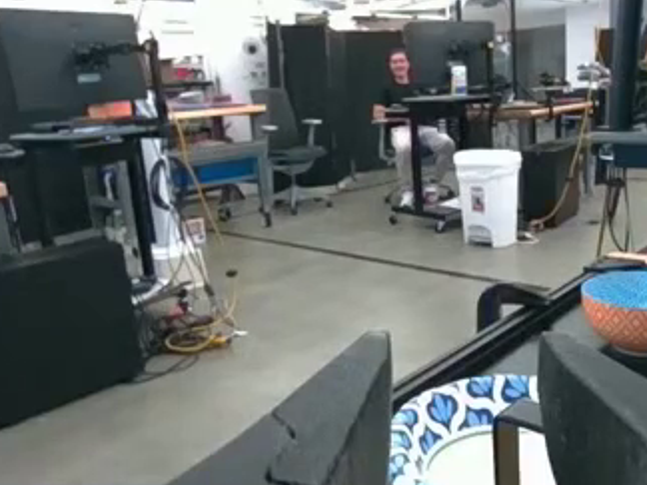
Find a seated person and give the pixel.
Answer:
[406, 86]

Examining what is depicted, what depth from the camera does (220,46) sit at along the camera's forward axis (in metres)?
5.412

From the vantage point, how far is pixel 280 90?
5.106 m

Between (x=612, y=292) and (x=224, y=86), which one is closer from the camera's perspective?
(x=612, y=292)

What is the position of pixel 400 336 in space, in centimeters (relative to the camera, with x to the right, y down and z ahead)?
(34.1, 41.0, 281.3)

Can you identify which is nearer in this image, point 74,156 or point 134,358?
point 134,358

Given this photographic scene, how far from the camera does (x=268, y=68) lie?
5465 millimetres

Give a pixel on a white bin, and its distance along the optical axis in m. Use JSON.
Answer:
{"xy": [486, 196], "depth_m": 3.884}

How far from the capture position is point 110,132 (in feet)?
9.421

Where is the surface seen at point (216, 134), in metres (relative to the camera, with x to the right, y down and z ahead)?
(-0.767, -0.792, 4.901)

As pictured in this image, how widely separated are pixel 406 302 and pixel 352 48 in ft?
9.915

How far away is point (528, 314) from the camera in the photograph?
0.673 metres

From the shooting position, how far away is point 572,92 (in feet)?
16.531

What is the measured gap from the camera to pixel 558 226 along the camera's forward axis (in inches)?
167.42

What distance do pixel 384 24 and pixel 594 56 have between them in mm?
1819

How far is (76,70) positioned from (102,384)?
4.400 feet

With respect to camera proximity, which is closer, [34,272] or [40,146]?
[34,272]

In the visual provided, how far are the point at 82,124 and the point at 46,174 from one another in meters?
0.314

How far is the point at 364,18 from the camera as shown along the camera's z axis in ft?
18.701
